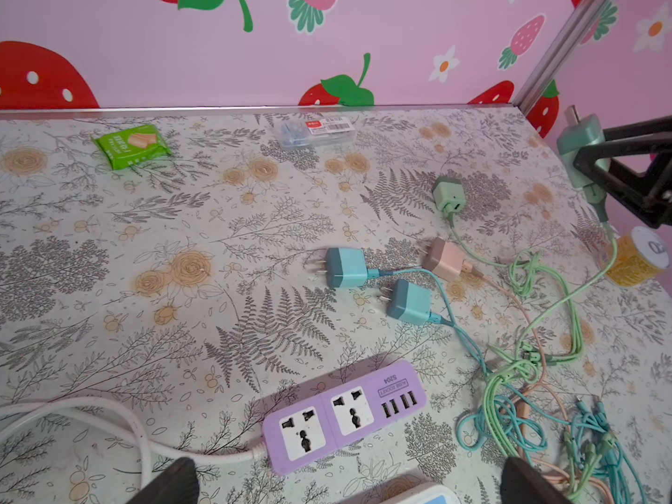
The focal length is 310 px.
With image rows numbered from the top starting at zero, is the row number of the purple power strip larger than that of the green packet seen at column 129, row 147?
A) yes
B) no
A

With x counting up from the image's left edge, would assigning the green packet seen at column 129, row 147's x to the purple power strip by mistake give an x that is too large or too small?
A) too small
B) too large
A

Suppose a toss meant for the purple power strip hit the green packet seen at column 129, row 147 instead. Did it go wide to the left or right of the target, as seen by the camera?
A) right
B) left
B

